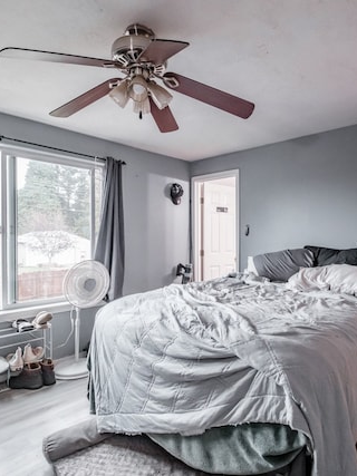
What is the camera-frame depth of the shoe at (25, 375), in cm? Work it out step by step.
Edge pixels: (9, 381), (43, 381)
Actual span across the view ≈ 29.4 cm
Apparent span = 43 − 9 = 34 px
Focal length ≈ 330 px
Depth = focal length × actual span / apparent span = 330 × 29.4 / 34 = 285.4 cm
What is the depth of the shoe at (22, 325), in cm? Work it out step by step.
Edge pixels: (12, 327), (33, 324)
Actual span across the view ≈ 18.7 cm
Apparent span = √((33 − 12)² + (327 − 324)²) = 21 px
Depth = focal length × actual span / apparent span = 330 × 18.7 / 21 = 293.9 cm
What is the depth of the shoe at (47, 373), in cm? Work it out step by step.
Edge pixels: (46, 358), (49, 385)
Actual span across the view ≈ 24.2 cm
Apparent span = √((49 − 46)² + (385 − 358)²) = 27 px
Depth = focal length × actual span / apparent span = 330 × 24.2 / 27 = 295.8 cm
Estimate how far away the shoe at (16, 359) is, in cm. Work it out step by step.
Edge pixels: (16, 348), (19, 371)
Actual span across the view ≈ 20.0 cm
Apparent span = √((19 − 16)² + (371 − 348)²) = 23 px
Depth = focal length × actual span / apparent span = 330 × 20.0 / 23 = 287.0 cm
